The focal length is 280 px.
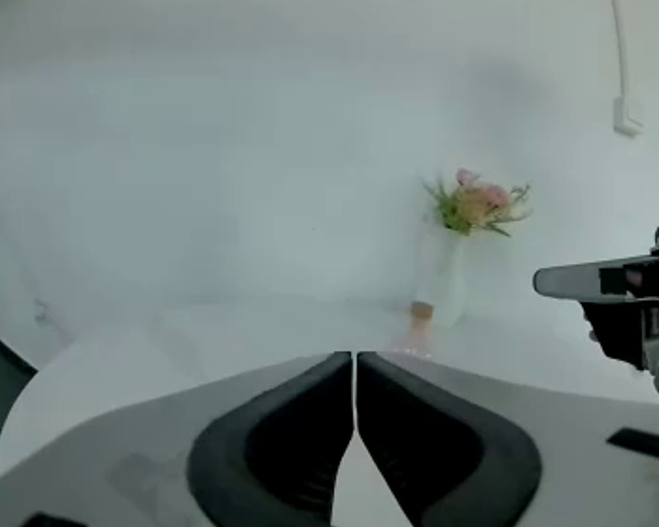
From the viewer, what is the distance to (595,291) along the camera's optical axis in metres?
0.170

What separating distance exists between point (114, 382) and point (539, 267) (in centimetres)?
78.3

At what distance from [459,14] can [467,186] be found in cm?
43.7

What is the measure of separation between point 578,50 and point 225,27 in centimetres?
91.3

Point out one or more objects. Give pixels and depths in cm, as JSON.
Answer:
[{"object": "container", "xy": [420, 329], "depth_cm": 36.8}]

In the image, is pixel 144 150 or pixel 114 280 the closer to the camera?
pixel 144 150

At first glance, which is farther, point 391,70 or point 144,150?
point 144,150

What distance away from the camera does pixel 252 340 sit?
0.416 meters

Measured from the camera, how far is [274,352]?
1.314 feet

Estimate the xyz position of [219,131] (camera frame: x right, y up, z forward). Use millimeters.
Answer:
(-262, 302, 601)

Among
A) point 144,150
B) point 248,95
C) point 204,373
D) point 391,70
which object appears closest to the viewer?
point 204,373

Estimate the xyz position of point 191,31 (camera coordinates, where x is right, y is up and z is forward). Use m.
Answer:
(-0.372, 0.585, 0.553)

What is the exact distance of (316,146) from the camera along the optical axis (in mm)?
583

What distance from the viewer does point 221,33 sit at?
21.53 inches

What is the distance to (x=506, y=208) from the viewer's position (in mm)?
457

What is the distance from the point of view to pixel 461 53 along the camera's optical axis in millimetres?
495

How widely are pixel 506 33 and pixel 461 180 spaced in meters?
0.414

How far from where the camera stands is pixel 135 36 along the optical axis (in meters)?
0.571
